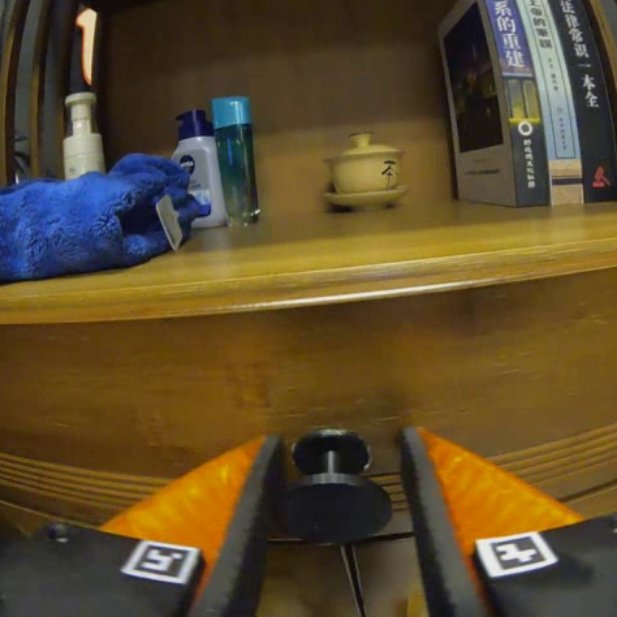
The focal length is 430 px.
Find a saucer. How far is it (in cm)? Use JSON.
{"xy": [356, 201], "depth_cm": 45.5}
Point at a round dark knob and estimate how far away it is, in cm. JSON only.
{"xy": [337, 507], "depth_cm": 11.7}
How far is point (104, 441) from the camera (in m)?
0.15
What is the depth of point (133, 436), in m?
0.15
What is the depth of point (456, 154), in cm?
50.0
